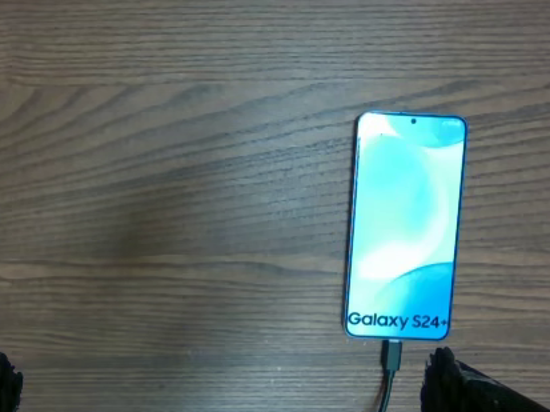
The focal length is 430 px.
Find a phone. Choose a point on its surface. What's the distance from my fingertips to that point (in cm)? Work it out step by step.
Where the fingertips would meet: at (221, 378), depth: about 9.5 cm
Phone: at (409, 144), depth: about 29.5 cm
Forward = object depth - fingertip depth = 29.5 - 9.5 = 20.0 cm
Right of the fingertips: about 12.6 cm
Down from the fingertips: about -8.9 cm
Total distance = sqrt(forward^2 + right^2 + down^2) = sqrt(20.0^2 + 12.6^2 + (-8.9)^2) = 25.3 cm
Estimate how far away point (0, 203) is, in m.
0.30
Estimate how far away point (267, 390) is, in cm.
31.7
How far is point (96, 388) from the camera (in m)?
0.32
